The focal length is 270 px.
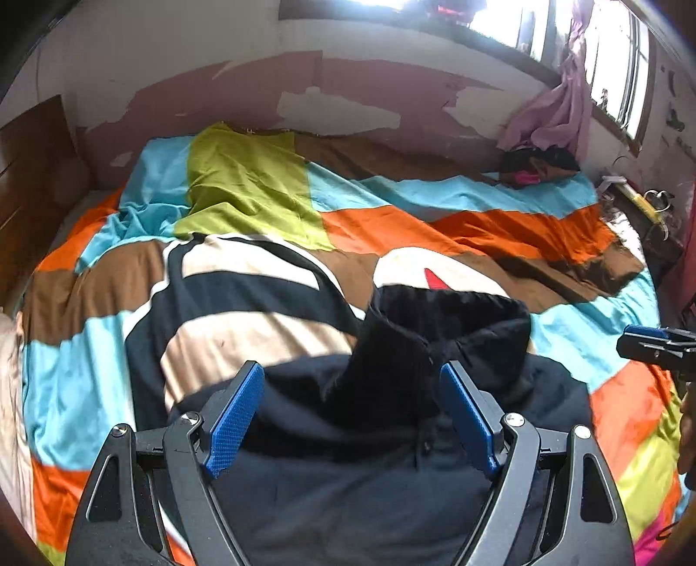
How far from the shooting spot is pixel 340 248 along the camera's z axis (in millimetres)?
426

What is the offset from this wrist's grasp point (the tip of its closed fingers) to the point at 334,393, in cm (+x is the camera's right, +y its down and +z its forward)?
(-1.4, 5.6, 9.9)

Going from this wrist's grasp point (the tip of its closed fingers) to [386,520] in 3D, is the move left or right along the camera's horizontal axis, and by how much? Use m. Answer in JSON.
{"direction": "right", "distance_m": 0.033}

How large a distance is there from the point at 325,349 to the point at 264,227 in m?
0.265

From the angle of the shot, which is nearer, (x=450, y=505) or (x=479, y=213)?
(x=450, y=505)

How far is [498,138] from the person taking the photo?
735mm

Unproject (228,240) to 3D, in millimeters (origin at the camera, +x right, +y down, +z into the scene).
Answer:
(-194, -84, 389)

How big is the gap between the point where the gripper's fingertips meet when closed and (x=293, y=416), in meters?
0.132

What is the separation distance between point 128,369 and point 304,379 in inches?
9.24

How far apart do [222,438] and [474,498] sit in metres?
0.245

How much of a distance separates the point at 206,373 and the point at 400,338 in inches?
8.13

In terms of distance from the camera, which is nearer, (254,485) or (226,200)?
(254,485)

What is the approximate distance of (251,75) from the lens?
1.802ft

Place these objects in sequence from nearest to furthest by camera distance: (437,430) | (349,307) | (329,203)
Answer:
(437,430) → (349,307) → (329,203)

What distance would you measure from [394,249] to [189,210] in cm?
42.7

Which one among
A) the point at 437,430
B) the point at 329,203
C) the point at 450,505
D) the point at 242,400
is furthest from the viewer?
the point at 329,203

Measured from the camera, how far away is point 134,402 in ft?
0.752

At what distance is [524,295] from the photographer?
463 millimetres

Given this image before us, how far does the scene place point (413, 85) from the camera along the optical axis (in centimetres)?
62.0

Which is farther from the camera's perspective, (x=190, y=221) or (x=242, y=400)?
(x=190, y=221)

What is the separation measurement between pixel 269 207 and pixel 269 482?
0.453 m

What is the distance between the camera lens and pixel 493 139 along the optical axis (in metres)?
0.741

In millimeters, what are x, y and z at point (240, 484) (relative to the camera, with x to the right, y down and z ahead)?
(-96, 167, 174)

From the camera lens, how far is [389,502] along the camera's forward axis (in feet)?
0.603

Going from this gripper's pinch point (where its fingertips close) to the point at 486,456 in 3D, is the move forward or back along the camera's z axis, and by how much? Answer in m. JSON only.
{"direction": "back", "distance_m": 0.067}

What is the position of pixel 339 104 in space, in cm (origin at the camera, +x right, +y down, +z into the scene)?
(-3.3, -57.1, 66.1)

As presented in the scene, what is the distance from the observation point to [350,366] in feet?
0.730
